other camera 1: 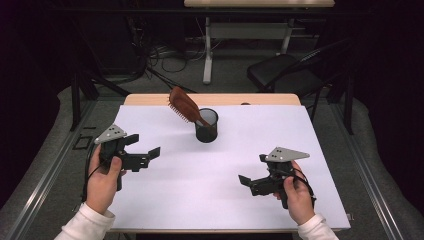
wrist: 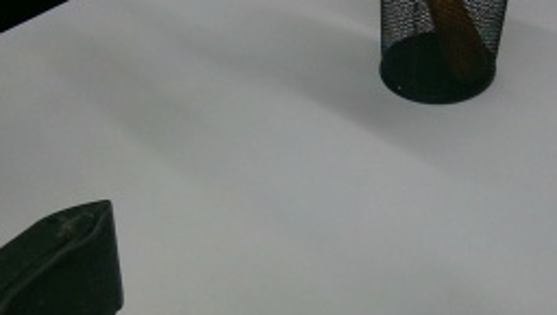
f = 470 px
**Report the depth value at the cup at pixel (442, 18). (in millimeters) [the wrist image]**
280

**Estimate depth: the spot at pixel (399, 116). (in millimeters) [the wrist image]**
321

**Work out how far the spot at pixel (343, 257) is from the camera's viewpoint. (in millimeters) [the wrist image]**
251

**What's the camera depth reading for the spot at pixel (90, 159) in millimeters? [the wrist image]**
346

